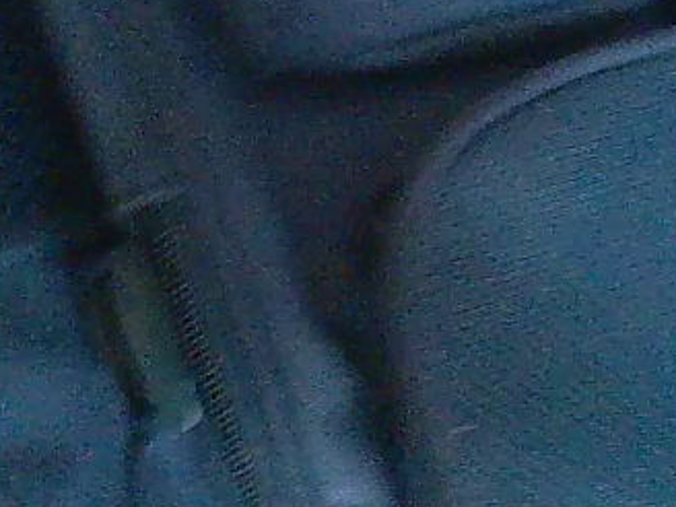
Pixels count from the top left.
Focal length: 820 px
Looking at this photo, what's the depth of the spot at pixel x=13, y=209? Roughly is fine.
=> 148 mm
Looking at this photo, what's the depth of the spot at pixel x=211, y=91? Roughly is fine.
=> 138 mm
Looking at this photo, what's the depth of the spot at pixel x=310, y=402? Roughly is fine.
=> 137 mm
